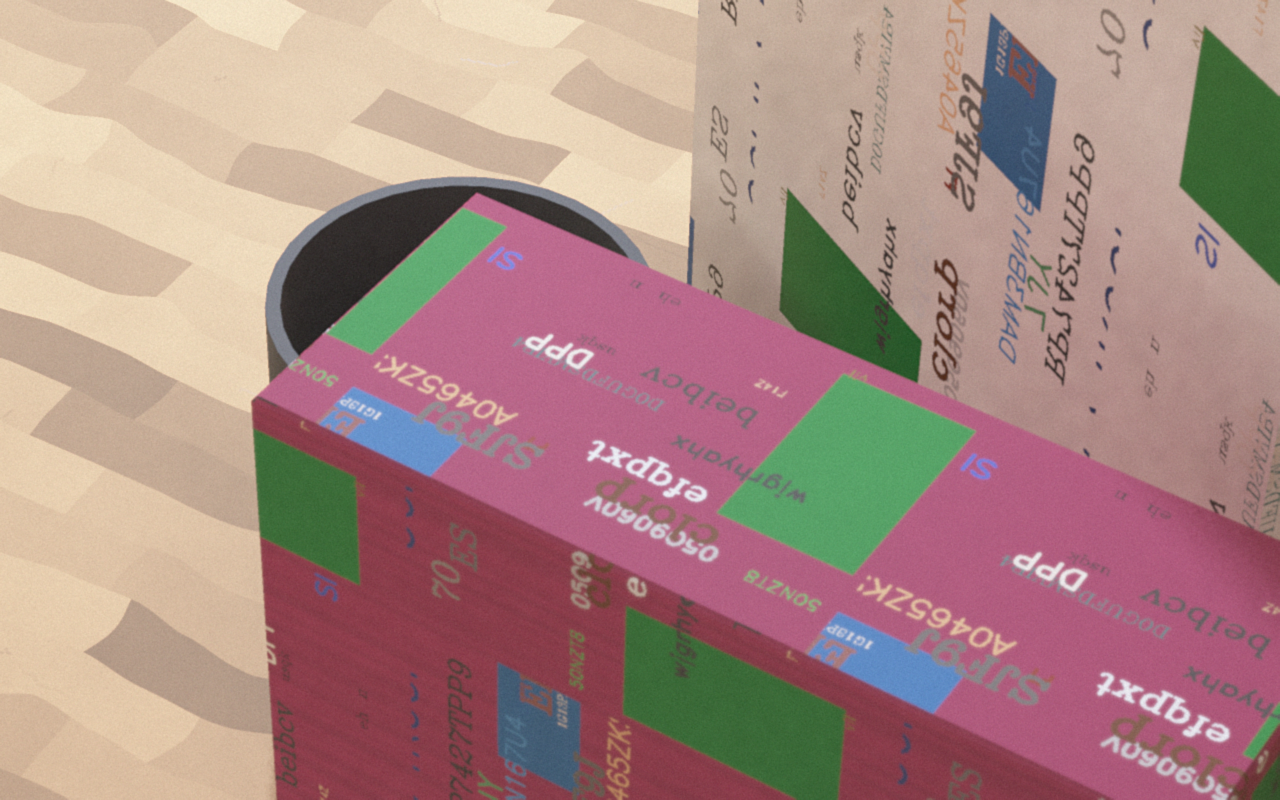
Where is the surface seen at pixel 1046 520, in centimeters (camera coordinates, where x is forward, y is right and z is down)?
(53.9, 5.9, 1.8)

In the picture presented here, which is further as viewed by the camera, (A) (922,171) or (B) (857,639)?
(A) (922,171)

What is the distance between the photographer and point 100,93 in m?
0.908

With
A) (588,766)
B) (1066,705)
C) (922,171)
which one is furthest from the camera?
(922,171)

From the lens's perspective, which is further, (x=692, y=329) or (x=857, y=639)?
(x=692, y=329)

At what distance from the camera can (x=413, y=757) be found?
1.922ft

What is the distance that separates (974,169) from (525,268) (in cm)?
11.3

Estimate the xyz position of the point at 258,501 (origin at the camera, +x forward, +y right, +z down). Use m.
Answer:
(0.569, -0.059, 0.016)

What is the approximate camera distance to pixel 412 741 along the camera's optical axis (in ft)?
1.914

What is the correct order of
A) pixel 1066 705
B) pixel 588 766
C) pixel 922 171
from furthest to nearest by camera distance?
pixel 922 171
pixel 588 766
pixel 1066 705

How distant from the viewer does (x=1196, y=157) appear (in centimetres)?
58.9

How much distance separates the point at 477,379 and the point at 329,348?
2.4 centimetres

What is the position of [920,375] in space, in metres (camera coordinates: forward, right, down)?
(0.704, 0.053, -0.005)

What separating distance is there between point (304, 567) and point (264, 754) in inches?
7.22

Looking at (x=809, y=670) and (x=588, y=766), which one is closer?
(x=809, y=670)

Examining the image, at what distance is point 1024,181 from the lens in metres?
0.643

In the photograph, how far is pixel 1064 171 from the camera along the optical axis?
2.064 ft

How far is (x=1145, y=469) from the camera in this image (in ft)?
2.086

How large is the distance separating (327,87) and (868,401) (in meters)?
0.380

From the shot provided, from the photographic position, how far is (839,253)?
719 mm

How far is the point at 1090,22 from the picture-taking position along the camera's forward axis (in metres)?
0.606

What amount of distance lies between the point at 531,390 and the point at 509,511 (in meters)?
0.026
